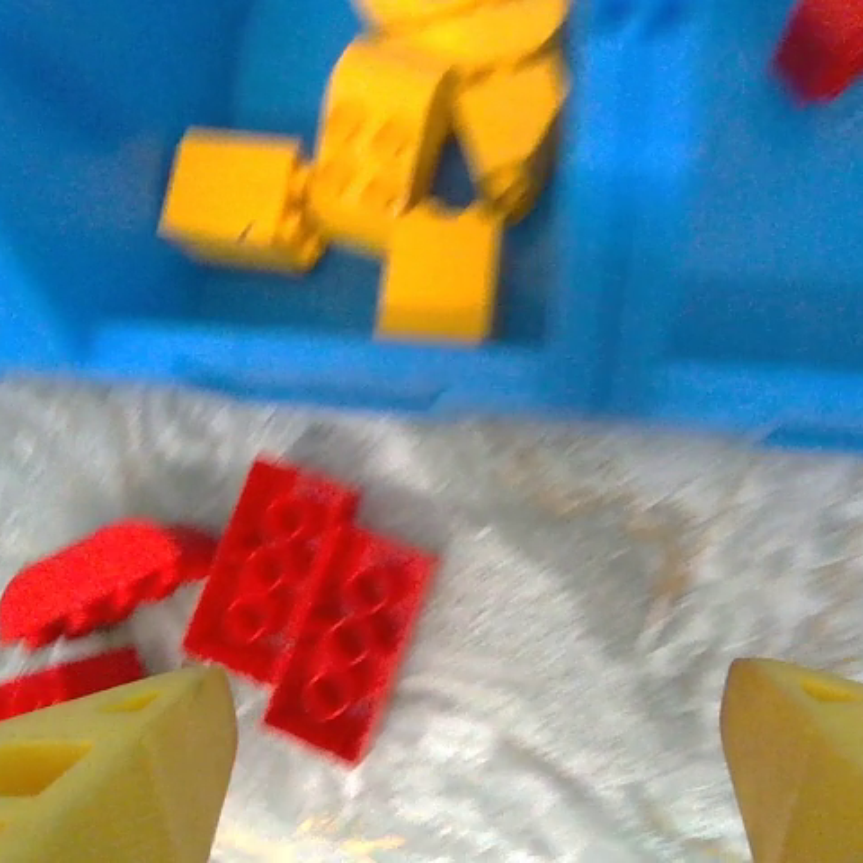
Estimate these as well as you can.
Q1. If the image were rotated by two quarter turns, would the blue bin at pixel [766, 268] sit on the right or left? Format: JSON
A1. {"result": "left"}

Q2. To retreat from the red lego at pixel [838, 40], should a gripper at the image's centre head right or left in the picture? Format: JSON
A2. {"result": "left"}

